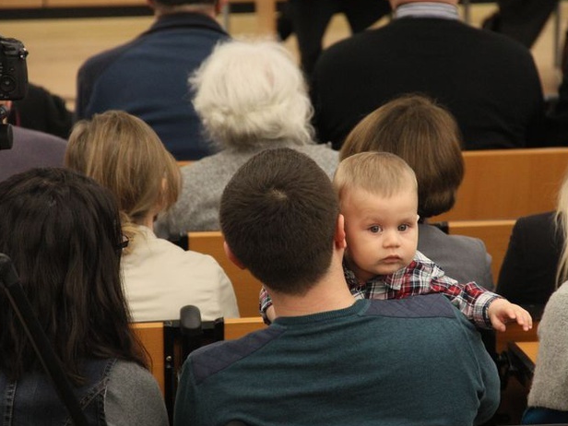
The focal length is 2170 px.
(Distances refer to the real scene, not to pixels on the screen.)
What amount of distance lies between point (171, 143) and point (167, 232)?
132 centimetres

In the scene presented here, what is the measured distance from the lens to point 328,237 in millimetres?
3425

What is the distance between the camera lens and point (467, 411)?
11.5 ft

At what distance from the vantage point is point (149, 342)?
14.4 ft

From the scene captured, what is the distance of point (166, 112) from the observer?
301 inches

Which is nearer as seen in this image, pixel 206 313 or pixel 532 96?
pixel 206 313

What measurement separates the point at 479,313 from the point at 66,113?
537 cm

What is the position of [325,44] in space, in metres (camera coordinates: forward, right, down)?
(15.34, 0.30, -1.19)

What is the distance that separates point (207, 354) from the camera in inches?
135

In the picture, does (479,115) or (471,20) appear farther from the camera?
(471,20)

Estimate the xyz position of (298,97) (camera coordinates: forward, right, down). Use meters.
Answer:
(6.42, 0.04, -0.34)

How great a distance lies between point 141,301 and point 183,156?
2.86 m

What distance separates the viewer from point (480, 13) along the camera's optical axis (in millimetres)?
17163

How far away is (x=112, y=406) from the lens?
358 cm

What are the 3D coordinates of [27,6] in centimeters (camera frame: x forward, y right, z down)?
(1351, -160, -128)

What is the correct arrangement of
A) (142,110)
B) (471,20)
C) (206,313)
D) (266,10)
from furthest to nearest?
(471,20)
(266,10)
(142,110)
(206,313)

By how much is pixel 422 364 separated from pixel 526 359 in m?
1.29

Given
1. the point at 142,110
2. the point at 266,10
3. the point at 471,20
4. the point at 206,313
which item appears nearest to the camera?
the point at 206,313

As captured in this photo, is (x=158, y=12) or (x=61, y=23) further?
(x=61, y=23)

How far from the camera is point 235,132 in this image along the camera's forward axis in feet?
20.4

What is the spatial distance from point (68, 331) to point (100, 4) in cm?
981

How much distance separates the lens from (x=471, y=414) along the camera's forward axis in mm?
3515

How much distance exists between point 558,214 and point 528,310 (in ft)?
1.89
